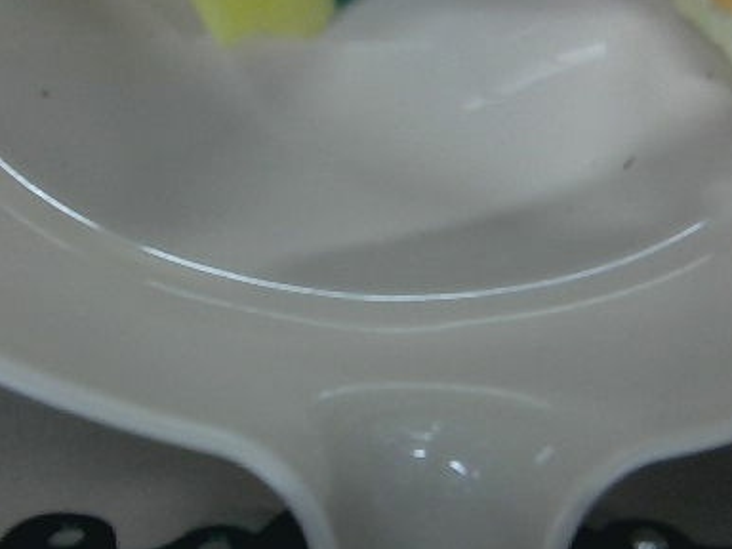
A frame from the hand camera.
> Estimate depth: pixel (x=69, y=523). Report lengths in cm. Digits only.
10.3
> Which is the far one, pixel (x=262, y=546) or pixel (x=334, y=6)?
pixel (x=334, y=6)
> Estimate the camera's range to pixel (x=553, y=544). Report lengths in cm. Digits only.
11.7
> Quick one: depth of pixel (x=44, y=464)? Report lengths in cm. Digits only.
18.5
